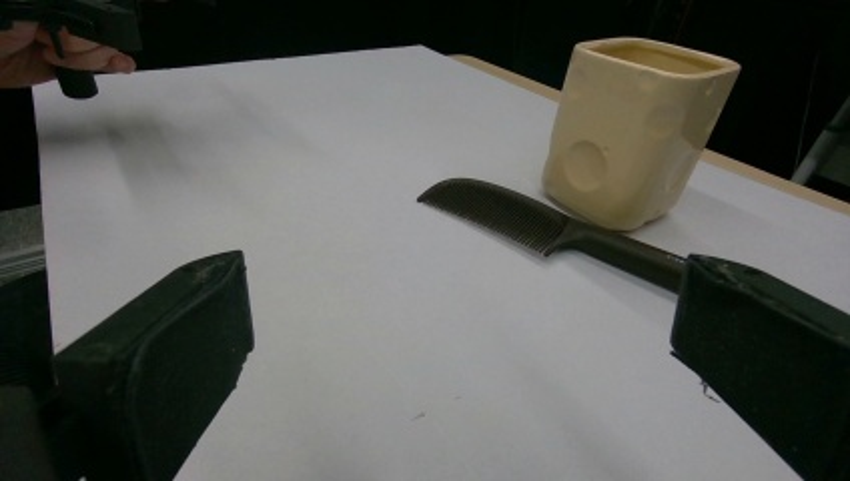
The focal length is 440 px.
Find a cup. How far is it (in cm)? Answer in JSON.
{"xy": [648, 87], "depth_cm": 24.1}
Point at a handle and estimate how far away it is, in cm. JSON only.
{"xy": [624, 253], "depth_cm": 26.4}
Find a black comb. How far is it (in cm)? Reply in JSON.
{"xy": [498, 207], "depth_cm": 30.7}
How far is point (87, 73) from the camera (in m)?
0.350
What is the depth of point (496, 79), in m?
0.578
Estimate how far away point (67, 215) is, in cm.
27.8
